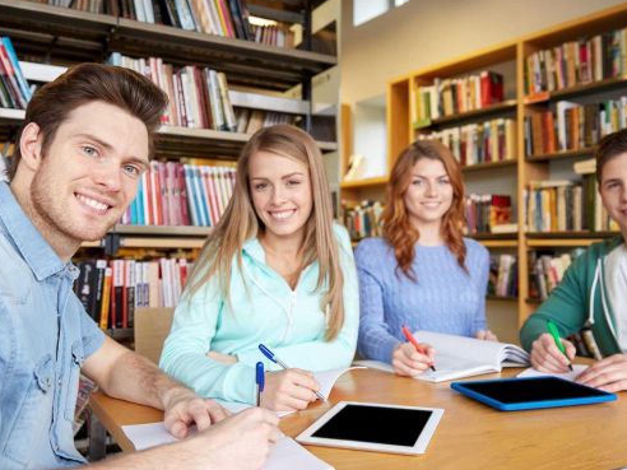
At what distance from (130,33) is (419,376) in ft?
7.13

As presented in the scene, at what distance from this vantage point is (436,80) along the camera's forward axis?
4.68m

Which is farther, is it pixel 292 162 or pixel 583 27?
pixel 583 27

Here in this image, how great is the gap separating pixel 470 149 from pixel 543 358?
10.3 feet

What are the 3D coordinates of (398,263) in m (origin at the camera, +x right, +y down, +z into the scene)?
(0.29, 0.09, 2.04)

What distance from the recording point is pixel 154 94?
1.11m

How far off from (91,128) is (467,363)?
992mm

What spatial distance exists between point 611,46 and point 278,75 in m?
1.94

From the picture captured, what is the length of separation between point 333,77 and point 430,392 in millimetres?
2305

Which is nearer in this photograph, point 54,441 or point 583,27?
point 54,441

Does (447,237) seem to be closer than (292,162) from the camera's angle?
No

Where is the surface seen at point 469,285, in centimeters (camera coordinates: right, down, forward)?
(53, 17, 203)

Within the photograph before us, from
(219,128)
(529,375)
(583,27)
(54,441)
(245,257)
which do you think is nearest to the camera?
(54,441)

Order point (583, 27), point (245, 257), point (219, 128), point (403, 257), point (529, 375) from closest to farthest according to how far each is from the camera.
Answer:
point (529, 375), point (245, 257), point (403, 257), point (219, 128), point (583, 27)

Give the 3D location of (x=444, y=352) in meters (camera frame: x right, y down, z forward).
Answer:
(0.34, 0.30, 1.56)

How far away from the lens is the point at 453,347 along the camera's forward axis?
61.3 inches

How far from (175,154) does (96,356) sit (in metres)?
2.08

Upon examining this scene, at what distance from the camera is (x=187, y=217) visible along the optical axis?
2.94 metres

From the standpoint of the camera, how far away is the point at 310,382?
111 centimetres

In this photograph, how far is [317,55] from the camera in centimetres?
313

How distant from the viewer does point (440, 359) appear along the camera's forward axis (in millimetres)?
1501

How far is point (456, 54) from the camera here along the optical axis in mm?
4819

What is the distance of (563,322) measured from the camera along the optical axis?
71.6 inches
